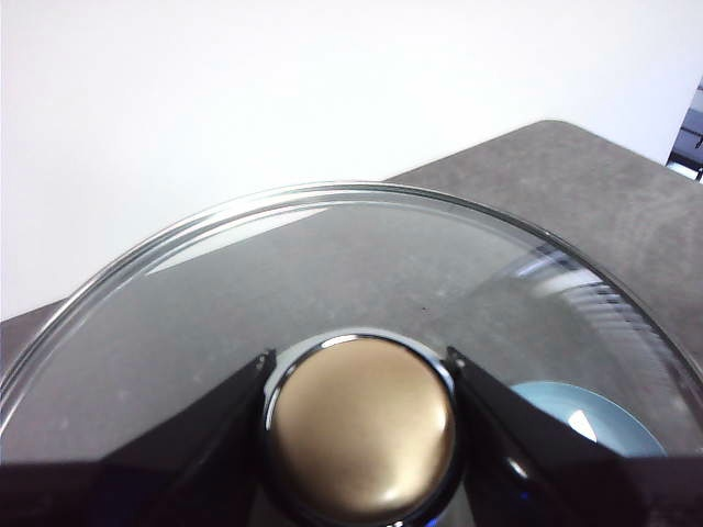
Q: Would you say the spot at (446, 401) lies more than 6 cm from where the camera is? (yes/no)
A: Yes.
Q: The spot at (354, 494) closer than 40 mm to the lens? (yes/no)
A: No.
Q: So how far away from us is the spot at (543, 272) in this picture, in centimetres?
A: 21.5 cm.
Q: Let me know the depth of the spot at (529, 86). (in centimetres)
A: 98.3 cm.
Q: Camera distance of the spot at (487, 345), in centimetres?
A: 60.1 cm.
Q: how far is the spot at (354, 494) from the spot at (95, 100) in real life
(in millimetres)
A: 597 mm.
